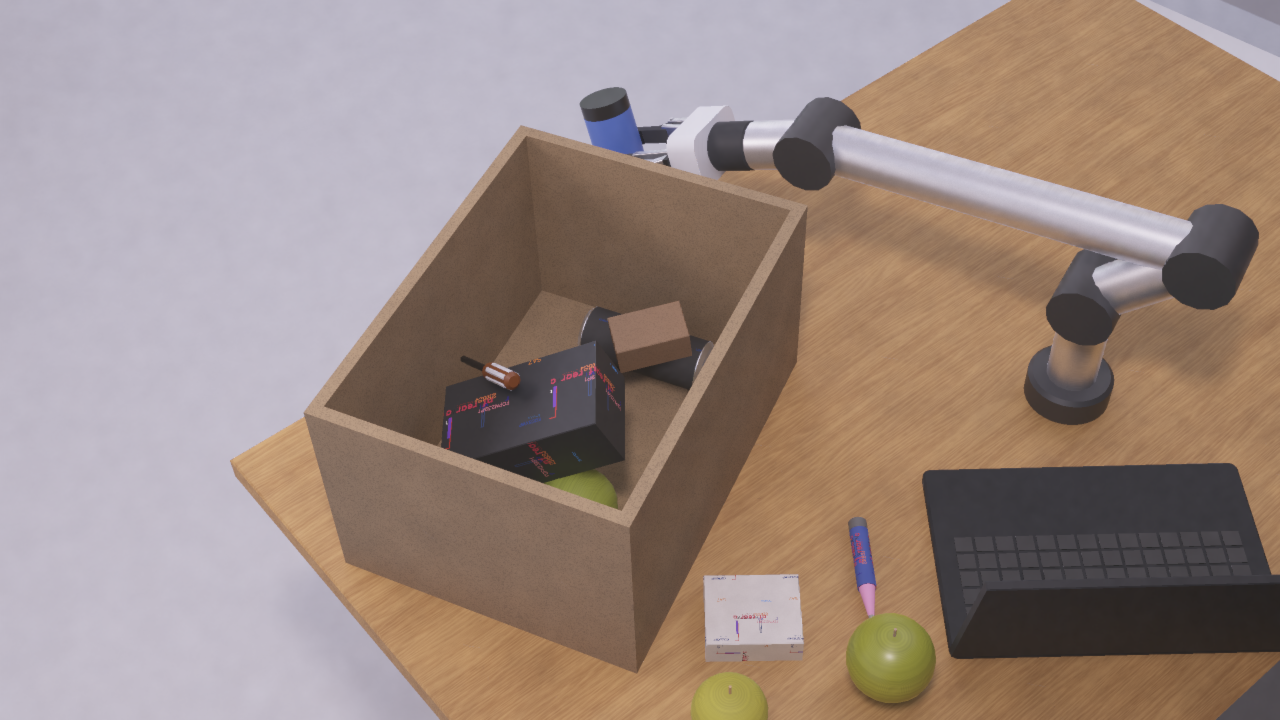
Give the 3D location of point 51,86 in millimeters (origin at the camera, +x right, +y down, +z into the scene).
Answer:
(-1110, -516, 3066)

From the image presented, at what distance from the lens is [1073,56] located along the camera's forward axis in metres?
2.00

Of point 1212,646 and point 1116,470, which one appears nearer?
point 1212,646

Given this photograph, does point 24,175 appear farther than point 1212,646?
Yes

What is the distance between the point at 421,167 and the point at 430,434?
4.512 feet

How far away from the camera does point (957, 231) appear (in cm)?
179.9

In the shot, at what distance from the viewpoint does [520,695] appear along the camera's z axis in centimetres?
142.5

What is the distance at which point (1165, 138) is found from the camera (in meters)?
1.89

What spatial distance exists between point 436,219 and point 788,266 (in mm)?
1381

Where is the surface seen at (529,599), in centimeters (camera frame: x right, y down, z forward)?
(-9.7, 21.0, 142.4)

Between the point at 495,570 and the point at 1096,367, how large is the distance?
0.62m

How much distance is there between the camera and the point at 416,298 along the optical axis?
1.47 m

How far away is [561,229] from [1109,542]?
619 millimetres

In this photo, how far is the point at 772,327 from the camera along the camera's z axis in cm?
152.7

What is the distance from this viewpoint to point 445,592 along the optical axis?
4.860ft

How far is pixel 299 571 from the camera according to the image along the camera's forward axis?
7.600ft

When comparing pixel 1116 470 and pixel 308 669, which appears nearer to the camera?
pixel 1116 470
